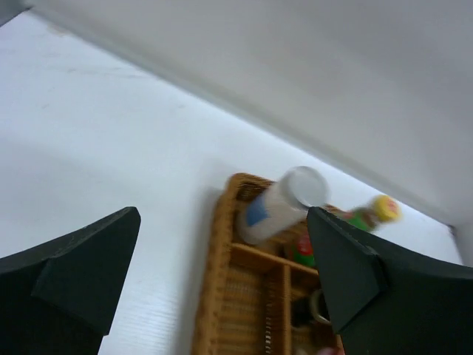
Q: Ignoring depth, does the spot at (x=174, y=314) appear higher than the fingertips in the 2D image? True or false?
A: false
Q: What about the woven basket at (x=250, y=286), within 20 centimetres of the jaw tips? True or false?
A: false
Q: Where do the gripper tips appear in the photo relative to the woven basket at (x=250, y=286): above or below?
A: above
